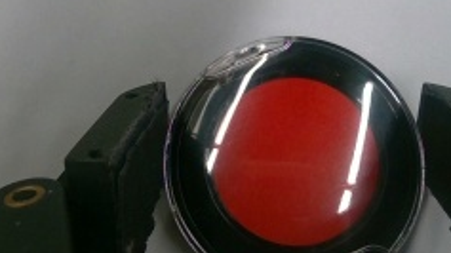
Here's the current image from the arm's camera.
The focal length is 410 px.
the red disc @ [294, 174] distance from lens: 9 centimetres
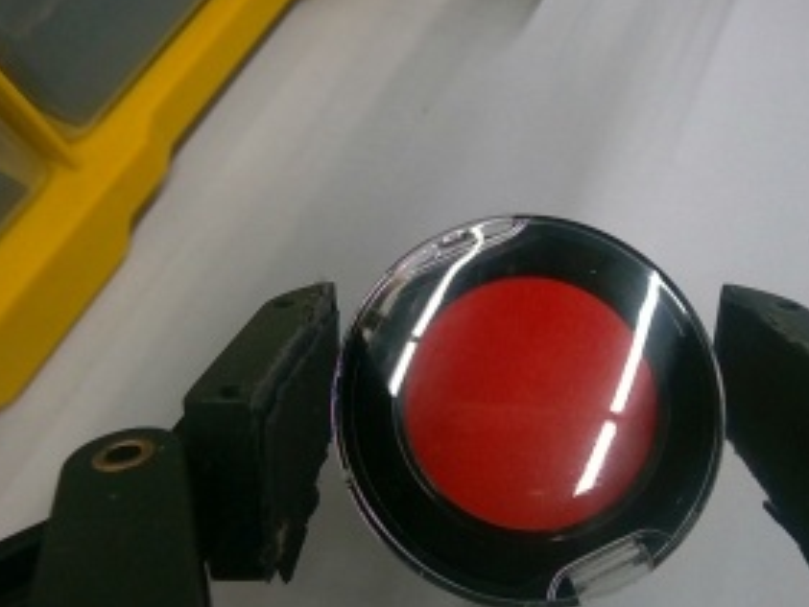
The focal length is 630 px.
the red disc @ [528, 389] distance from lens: 8 centimetres
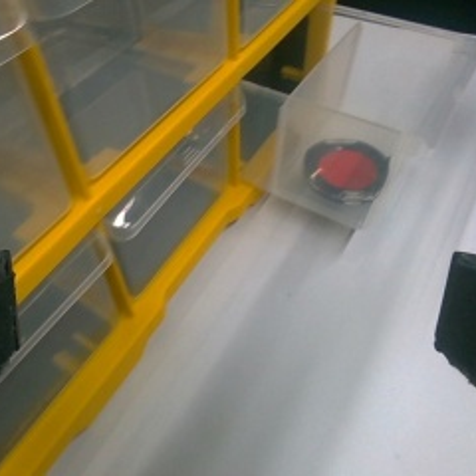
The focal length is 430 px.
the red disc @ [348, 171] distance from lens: 25 centimetres
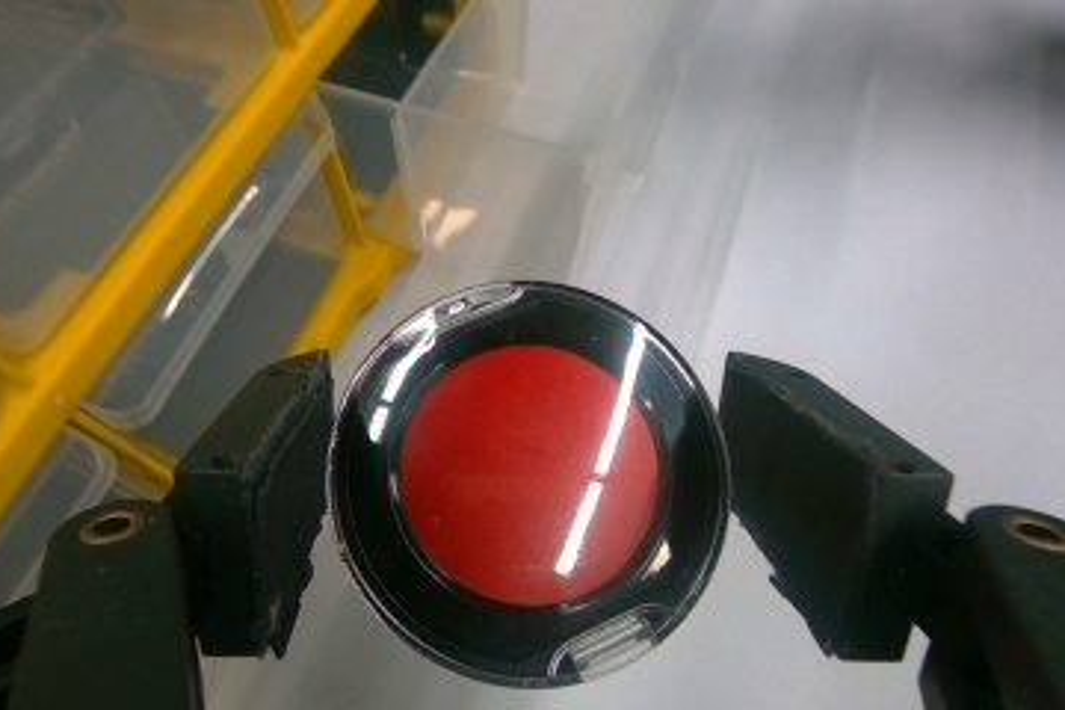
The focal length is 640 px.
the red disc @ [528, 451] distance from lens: 9 centimetres
